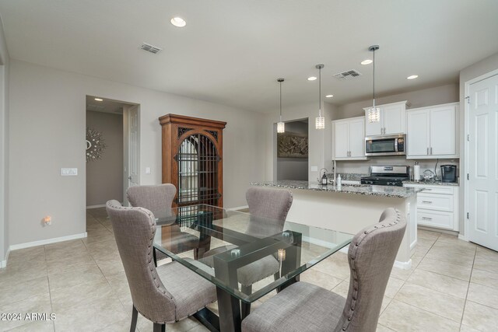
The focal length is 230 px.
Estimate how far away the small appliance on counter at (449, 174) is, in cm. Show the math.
Edge pixels: (448, 164), (448, 182)
Physical span ≈ 31.6 cm
Span in pixels = 182 − 164 = 18 px
Distance = focal length × physical span / span in pixels = 230 × 31.6 / 18 = 403.8 cm
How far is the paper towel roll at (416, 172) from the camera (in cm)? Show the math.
Edge pixels: (416, 164), (417, 181)
Physical span ≈ 32.2 cm
Span in pixels = √((417 − 416)² + (181 − 164)²) = 17 px
Distance = focal length × physical span / span in pixels = 230 × 32.2 / 17 = 435.6 cm
